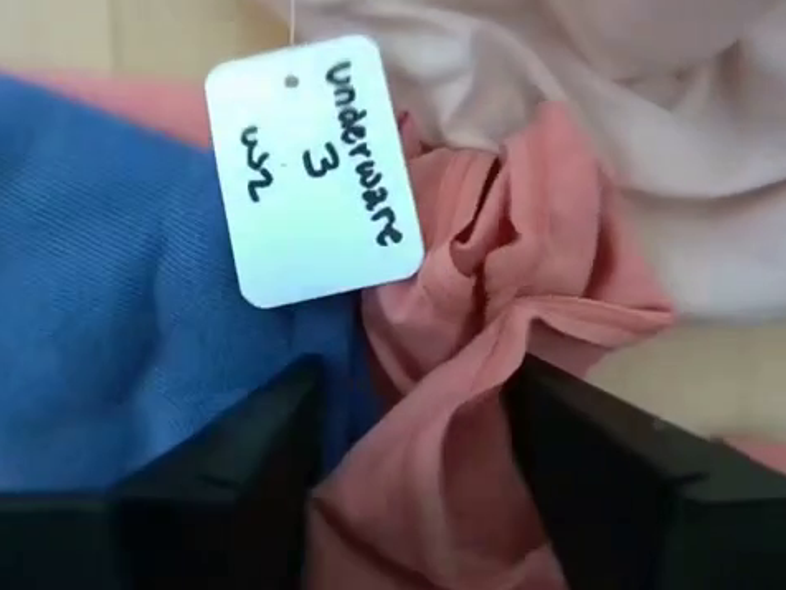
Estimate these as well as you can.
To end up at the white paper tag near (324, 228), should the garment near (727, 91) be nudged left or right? left
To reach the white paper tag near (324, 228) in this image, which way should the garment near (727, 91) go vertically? down
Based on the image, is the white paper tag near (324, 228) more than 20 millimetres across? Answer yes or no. Yes.
